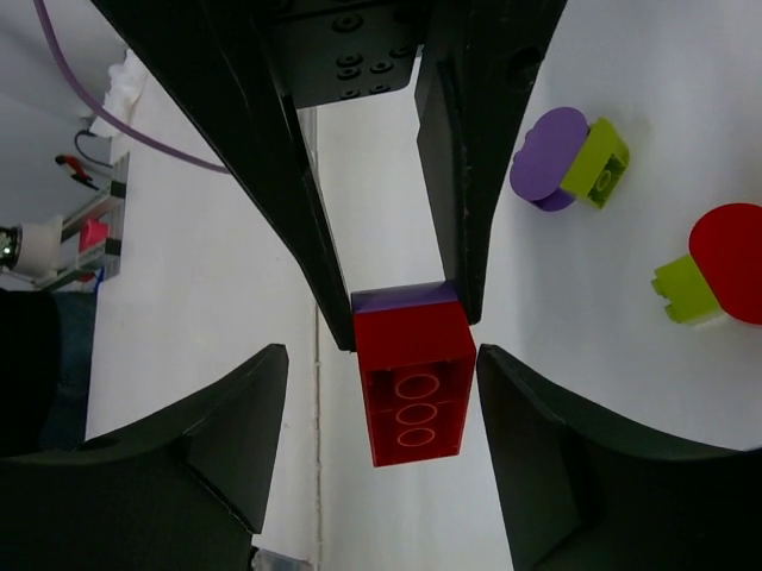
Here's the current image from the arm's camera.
### Please report the left/right offset of the lime green lego located at (601, 161) from the gripper. Answer in cm. Roughly is fine. Say it as you would aloud.
right thirteen centimetres

### so is the purple lego located at (556, 137) left of the tool tip or what
no

### In gripper-forward terms, how far away is the purple lego located at (556, 137) from the tips? Answer in cm. Roughly is fine. Say it as you would aloud.
nineteen centimetres

